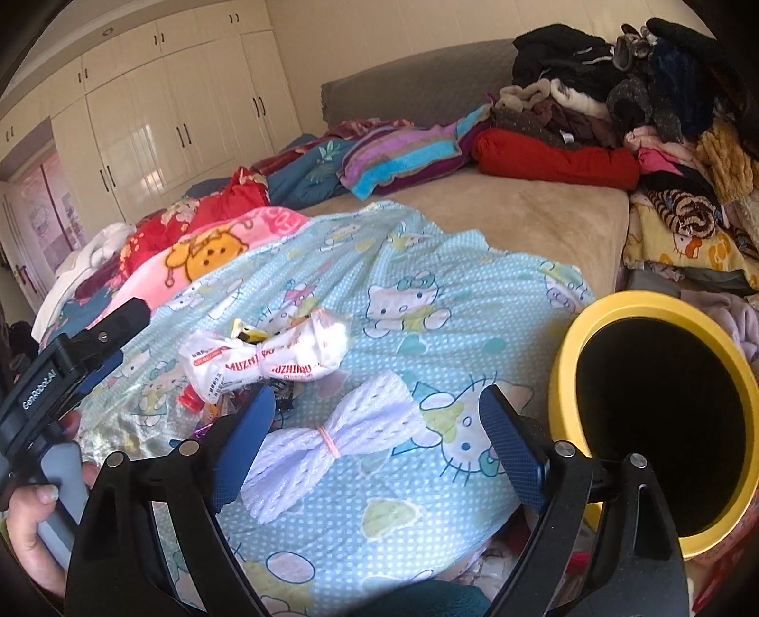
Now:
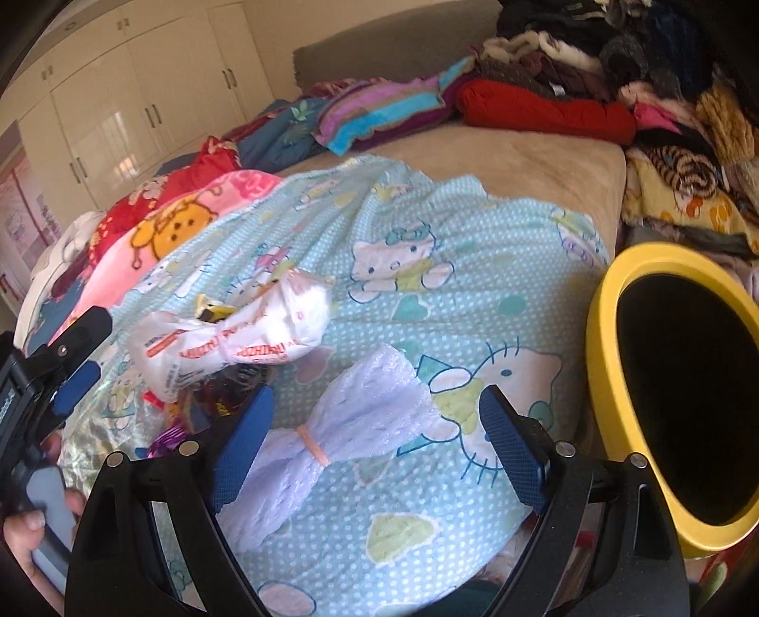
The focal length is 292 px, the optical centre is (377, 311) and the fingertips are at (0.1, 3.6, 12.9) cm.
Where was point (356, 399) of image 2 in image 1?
[364, 408]
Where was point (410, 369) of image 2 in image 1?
[405, 389]
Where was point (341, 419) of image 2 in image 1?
[351, 422]
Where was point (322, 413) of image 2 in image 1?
[337, 417]
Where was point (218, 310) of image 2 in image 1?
[253, 334]
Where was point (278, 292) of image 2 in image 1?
[309, 325]
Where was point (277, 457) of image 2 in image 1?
[300, 447]
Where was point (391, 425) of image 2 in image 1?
[388, 429]
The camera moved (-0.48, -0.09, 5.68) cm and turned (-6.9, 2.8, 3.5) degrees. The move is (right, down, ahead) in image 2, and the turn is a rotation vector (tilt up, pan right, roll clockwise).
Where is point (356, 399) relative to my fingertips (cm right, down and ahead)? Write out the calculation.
Match in image 1: (364, 408)
Lens distortion: small
Without the rotation = (364, 408) rotated by (6.9, -2.8, -3.5) degrees = (355, 372)
Parallax in y = 372 - 399 = -27 px
Pixels from centre = 372 - 311 = 61 px
Depth = (focal length × move down - pixels from centre × move ahead) / parallax = (292 × (-0.09) - 61 × 5.68) / (-27) = (-26.28 - 346.48) / (-27) = -372.76 / (-27) = 13.8 cm
Right of the camera = (x - centre x) × depth / focal length = (356 - 377) × 13.8 / 292 = -1.0 cm
Down from the camera = (y - centre y) × depth / focal length = (399 - 311) × 13.8 / 292 = 4.2 cm
From the fingertips = (right, down, depth) - fingertips = (-1.0, 4.2, 13.8) - (0.1, 3.6, 12.9) = (-1.1, 0.6, 0.9) cm
Would closing now pinch that exact spot? maybe
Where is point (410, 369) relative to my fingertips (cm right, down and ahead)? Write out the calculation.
Match in image 1: (405, 389)
Lens distortion: too large to triangulate
Depth by eye ≈ 15.4 cm
Right of the camera = (x - centre x) × depth / focal length = (410 - 377) × 15.4 / 292 = 1.7 cm
Down from the camera = (y - centre y) × depth / focal length = (369 - 311) × 15.4 / 292 = 3.1 cm
From the fingertips = (right, down, depth) - fingertips = (1.7, 3.1, 15.4) - (0.1, 3.6, 12.9) = (1.6, -0.5, 2.5) cm
Would closing now pinch that exact spot? no
